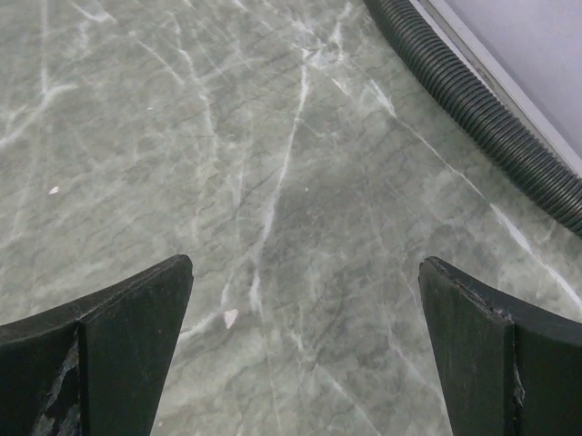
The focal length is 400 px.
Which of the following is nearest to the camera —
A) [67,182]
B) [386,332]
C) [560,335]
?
[560,335]

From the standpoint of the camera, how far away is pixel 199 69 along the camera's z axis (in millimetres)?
271

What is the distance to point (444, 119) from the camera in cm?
24.0

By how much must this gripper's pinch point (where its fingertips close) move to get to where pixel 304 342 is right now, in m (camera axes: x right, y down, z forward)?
(0.001, 0.044, 0.047)

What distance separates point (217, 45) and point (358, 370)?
0.229 m

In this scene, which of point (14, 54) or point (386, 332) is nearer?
point (386, 332)

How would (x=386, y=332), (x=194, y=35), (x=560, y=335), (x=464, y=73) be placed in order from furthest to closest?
(x=194, y=35) > (x=464, y=73) > (x=386, y=332) > (x=560, y=335)

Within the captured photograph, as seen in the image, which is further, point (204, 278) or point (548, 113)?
point (548, 113)

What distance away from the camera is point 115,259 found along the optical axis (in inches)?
8.79

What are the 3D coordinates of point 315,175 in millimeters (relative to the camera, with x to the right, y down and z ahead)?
(15, -25, 232)

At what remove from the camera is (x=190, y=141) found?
249 mm

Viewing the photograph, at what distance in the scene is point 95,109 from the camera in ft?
0.870

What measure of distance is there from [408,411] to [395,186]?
0.118 m

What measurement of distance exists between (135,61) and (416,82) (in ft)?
0.628

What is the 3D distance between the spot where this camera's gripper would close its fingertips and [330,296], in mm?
61

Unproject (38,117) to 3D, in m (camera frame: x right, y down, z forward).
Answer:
(-0.163, -0.065, 0.266)

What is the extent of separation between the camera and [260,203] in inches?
8.99

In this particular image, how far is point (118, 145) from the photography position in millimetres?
253

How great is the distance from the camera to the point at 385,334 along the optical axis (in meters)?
0.194

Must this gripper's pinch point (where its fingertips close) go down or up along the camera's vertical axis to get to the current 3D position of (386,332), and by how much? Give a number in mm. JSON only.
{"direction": "down", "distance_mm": 40}

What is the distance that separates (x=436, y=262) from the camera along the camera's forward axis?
13.0cm

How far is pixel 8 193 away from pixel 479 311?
0.265 m

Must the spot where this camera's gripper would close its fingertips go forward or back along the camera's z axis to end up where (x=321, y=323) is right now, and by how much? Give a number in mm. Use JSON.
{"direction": "forward", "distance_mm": 50}

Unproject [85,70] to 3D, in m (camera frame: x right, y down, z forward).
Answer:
(-0.141, -0.101, 0.279)

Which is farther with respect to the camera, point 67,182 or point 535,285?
point 67,182

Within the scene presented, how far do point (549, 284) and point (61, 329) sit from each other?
21.4cm

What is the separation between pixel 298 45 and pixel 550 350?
255mm
